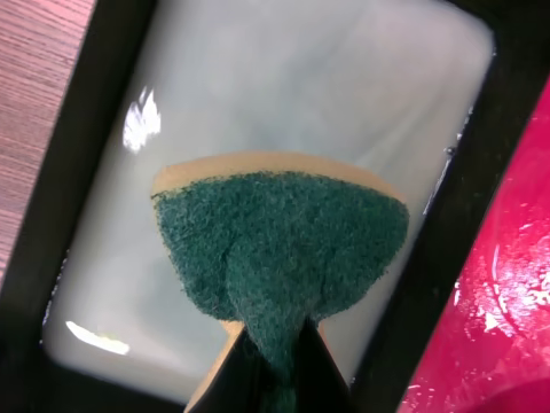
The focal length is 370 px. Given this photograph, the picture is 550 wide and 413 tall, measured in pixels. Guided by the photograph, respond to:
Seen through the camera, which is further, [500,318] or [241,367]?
[500,318]

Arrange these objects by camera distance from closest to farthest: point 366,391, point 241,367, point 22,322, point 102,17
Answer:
1. point 241,367
2. point 102,17
3. point 22,322
4. point 366,391

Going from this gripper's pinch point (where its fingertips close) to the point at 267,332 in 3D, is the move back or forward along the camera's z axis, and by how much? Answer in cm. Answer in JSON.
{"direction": "back", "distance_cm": 1.8}

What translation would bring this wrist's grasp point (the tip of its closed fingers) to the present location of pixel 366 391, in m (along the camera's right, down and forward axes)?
(0.049, 0.067, 0.105)

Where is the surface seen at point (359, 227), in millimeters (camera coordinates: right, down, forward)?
(19, 5, 82)

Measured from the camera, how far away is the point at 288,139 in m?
0.195

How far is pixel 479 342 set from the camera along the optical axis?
0.215 m

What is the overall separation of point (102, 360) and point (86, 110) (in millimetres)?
133

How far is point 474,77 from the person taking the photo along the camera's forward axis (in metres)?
0.195

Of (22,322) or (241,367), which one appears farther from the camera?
(22,322)

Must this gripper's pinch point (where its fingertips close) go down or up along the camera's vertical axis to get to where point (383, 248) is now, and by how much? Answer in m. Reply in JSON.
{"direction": "up", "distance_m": 0.024}

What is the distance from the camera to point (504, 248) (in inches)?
8.19

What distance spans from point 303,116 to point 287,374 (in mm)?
143

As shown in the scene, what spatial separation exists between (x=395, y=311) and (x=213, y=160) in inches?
4.96

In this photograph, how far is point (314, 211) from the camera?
0.079 m

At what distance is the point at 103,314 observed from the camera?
0.201 m

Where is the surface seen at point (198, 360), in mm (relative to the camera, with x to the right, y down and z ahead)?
(-42, 86, 207)

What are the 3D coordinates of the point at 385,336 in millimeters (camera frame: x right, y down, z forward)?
(60, 71, 200)

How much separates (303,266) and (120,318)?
158mm

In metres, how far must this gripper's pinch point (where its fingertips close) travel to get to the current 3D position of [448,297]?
0.107

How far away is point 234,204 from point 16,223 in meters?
0.175

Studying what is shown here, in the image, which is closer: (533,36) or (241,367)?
(241,367)

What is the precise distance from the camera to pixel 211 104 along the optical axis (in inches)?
7.51

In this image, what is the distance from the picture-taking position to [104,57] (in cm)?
16.2

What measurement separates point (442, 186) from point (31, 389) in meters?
0.232

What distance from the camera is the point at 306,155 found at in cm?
19.6

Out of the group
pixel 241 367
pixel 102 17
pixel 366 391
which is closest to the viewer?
pixel 241 367
